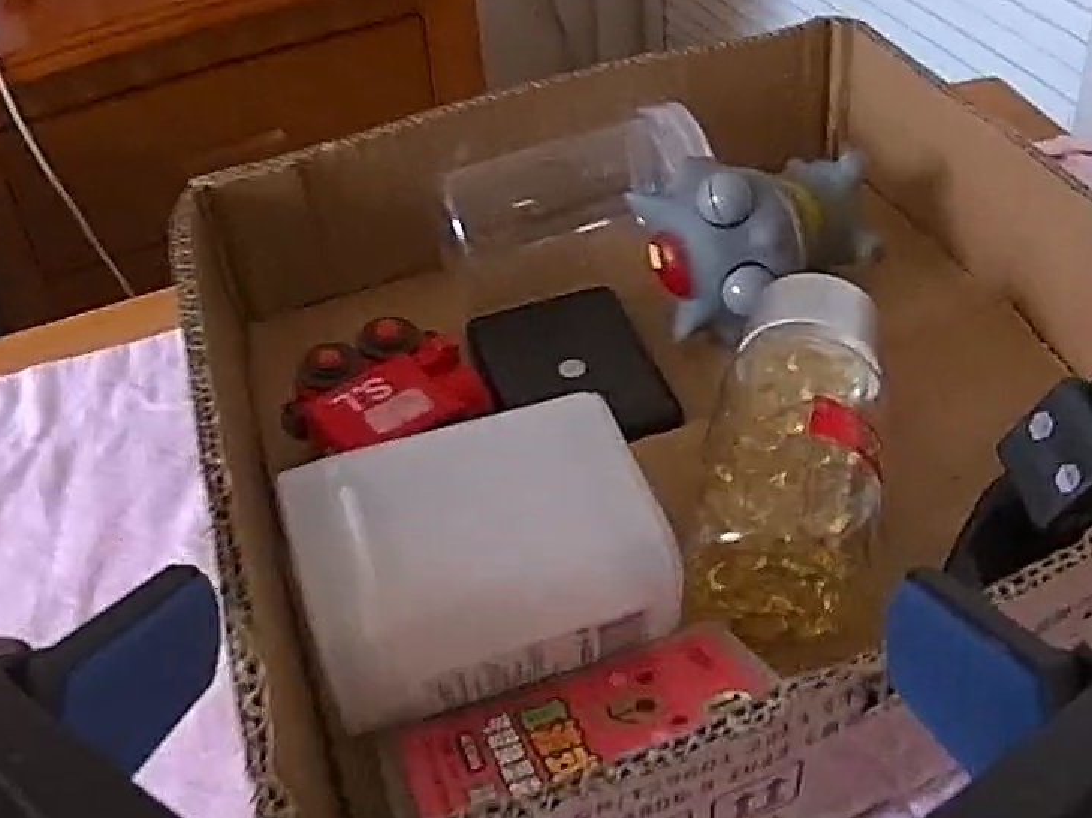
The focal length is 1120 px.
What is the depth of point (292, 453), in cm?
33.9
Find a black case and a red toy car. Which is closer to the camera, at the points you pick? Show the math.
Black case: at (575, 359), depth ≈ 34.5 cm
Red toy car: at (388, 394), depth ≈ 31.0 cm
Comparison: 31.0 < 34.5
Answer: red toy car
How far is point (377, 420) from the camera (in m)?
0.301
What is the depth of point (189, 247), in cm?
32.4
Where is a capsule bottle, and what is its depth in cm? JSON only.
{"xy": [792, 495], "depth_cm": 25.1}
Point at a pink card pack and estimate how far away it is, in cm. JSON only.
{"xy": [582, 724], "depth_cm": 23.4}
